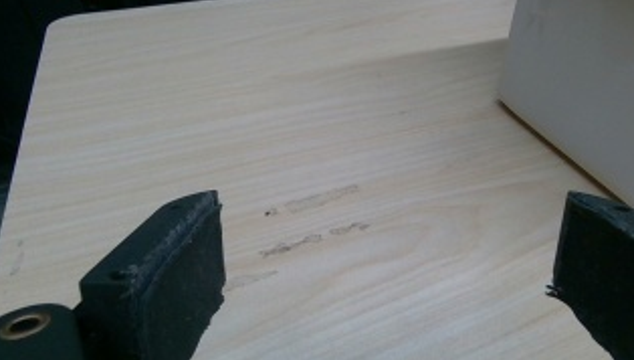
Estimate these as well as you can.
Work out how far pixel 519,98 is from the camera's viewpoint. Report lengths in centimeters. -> Around 28.0 cm.
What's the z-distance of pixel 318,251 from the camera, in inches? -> It's about 8.4 in away.
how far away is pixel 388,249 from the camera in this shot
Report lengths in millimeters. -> I'd say 212 mm.
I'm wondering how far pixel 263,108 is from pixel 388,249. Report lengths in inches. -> I get 5.6 in.
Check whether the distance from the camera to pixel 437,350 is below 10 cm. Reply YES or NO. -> NO.
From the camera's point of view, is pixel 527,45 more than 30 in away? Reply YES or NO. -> NO.
